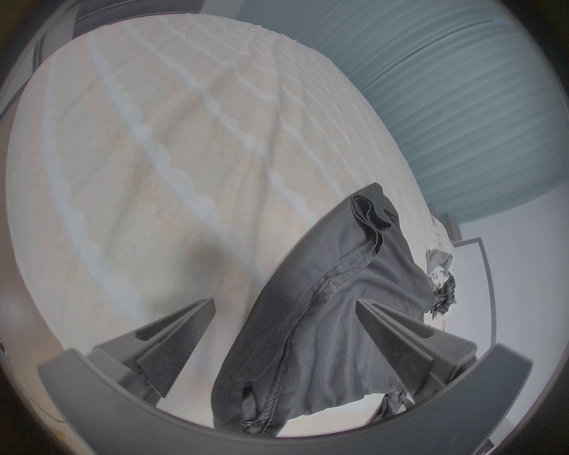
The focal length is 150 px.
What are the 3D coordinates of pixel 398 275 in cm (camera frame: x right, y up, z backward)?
(21.1, -8.9, -23.4)

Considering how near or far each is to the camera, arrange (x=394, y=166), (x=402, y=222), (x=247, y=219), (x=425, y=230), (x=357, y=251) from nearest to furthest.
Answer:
1. (x=247, y=219)
2. (x=357, y=251)
3. (x=402, y=222)
4. (x=394, y=166)
5. (x=425, y=230)

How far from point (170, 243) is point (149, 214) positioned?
0.92 inches

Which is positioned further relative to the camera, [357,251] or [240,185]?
[357,251]

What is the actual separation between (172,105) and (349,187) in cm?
23.8

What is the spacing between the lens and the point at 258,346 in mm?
89

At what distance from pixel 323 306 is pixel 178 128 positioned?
0.200m

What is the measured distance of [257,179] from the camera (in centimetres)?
12.7

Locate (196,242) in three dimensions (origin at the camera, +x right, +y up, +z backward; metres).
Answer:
(-0.056, -0.010, -0.091)

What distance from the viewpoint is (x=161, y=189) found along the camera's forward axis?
83mm

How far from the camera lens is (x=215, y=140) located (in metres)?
0.113

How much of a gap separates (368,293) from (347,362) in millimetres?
91

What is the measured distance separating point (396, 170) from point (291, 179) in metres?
0.593

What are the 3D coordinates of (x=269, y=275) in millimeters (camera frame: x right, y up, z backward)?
(-10, -37, -113)

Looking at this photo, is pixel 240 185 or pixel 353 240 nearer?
pixel 240 185

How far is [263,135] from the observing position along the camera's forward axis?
143 millimetres

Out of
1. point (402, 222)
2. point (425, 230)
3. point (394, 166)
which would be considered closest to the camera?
point (402, 222)

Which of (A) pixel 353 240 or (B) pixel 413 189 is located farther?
(B) pixel 413 189

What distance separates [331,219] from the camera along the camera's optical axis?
0.545ft

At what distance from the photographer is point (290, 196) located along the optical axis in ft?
0.476

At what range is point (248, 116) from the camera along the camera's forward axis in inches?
5.46

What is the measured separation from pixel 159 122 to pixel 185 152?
0.129ft

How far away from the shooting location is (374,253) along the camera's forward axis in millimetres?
180
